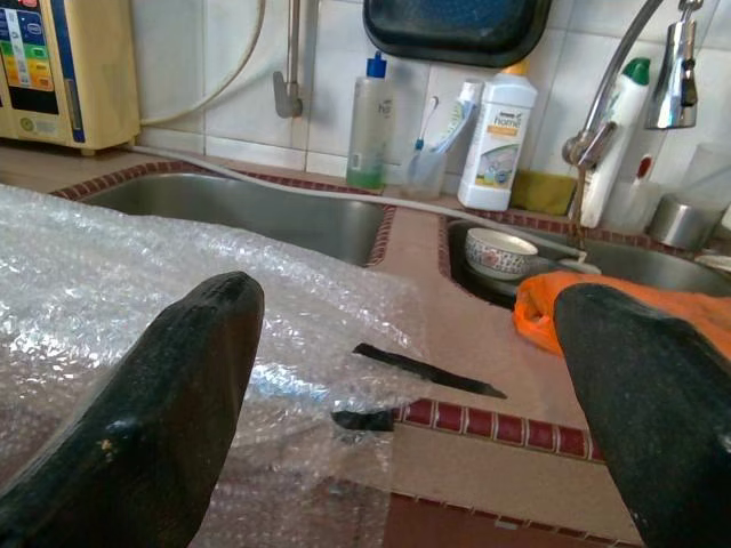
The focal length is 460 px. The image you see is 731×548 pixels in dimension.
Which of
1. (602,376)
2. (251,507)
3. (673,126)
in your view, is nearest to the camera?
(602,376)

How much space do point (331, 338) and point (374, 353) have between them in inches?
1.22

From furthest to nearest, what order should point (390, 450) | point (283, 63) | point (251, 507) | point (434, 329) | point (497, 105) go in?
point (283, 63) → point (497, 105) → point (434, 329) → point (251, 507) → point (390, 450)

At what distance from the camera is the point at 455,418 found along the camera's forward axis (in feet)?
0.946

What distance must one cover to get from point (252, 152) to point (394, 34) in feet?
1.057

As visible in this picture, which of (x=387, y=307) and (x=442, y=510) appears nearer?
(x=442, y=510)

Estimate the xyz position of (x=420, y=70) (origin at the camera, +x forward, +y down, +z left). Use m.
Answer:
(0.735, -0.317, -0.092)

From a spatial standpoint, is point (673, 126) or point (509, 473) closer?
point (509, 473)

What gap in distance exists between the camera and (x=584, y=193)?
710mm

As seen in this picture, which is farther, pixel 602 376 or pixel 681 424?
pixel 602 376

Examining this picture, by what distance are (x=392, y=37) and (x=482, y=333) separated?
0.495 meters

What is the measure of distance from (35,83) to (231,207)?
0.318 metres

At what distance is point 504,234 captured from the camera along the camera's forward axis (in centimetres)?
67.9

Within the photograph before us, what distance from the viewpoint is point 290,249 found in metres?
0.409

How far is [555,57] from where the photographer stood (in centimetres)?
68.4

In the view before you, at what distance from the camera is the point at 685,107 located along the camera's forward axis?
1.640ft

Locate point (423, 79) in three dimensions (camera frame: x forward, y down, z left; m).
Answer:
(0.739, -0.304, -0.096)

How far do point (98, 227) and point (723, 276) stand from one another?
76.5 centimetres

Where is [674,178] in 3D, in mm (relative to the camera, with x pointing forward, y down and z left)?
(686, -134, -468)

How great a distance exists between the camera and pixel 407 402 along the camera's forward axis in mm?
289

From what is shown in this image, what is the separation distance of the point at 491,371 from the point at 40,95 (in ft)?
2.394

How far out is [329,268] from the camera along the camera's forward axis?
0.395m

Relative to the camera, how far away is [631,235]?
0.714m
